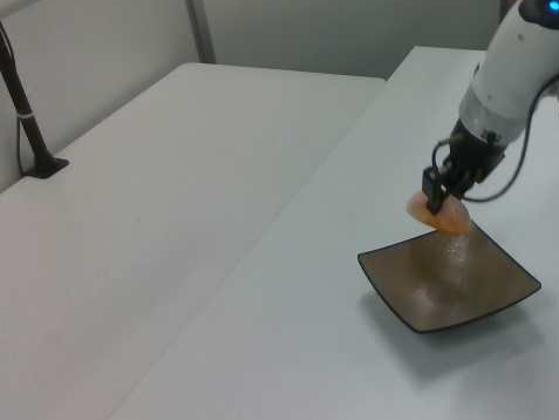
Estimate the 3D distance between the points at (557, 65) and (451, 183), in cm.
24.9
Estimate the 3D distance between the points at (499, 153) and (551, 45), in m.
0.18
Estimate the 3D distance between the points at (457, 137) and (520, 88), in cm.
13.2
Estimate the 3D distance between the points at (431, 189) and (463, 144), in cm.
8.1
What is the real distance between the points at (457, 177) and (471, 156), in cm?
5.8
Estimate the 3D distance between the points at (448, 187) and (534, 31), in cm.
27.9
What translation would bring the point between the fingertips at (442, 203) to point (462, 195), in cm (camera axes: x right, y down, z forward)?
2.8, -1.2, -1.1
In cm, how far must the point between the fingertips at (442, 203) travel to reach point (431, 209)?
3.3
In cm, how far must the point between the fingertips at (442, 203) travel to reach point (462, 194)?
3.3
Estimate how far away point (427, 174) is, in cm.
95.8
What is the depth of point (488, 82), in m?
0.84
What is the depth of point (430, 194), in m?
0.98
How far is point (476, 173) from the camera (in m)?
0.99
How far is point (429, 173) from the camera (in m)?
0.95
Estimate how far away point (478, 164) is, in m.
0.94
